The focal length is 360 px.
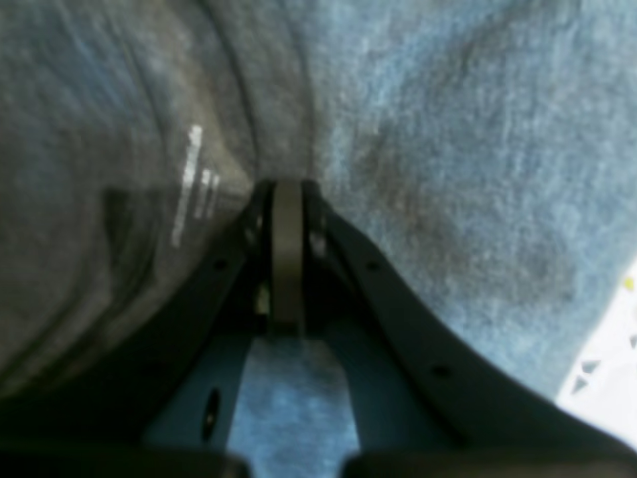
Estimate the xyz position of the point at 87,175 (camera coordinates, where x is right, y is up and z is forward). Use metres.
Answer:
(-0.075, 0.021, 0.113)

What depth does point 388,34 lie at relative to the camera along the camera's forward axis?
115 millimetres

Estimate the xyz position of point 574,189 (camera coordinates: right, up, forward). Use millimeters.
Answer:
(88, 17, 132)

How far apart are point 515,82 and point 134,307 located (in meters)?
0.147

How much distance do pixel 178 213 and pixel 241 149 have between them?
30mm

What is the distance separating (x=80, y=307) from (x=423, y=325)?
0.370ft

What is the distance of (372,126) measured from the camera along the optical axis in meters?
0.123

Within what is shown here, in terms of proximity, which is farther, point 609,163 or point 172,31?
point 609,163

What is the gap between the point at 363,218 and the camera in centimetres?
12.8

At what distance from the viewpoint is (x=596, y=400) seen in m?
0.171

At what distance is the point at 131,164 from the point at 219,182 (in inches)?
1.13

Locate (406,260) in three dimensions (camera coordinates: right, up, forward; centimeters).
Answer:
(3.0, -0.8, 13.0)

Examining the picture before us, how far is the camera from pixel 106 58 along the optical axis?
4.16 inches

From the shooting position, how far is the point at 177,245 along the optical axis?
12.0cm

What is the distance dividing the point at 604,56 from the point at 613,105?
0.054 ft

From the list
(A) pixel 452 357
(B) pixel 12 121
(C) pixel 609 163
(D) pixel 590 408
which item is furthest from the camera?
(D) pixel 590 408

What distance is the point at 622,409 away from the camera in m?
0.173

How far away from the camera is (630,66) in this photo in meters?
0.126

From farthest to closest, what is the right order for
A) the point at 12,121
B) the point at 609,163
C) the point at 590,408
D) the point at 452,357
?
the point at 590,408 > the point at 609,163 > the point at 12,121 > the point at 452,357

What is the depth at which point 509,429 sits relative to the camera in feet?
0.166

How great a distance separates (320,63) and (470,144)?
5.6 cm

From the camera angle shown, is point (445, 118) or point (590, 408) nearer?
point (445, 118)

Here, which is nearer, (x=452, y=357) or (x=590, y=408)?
(x=452, y=357)
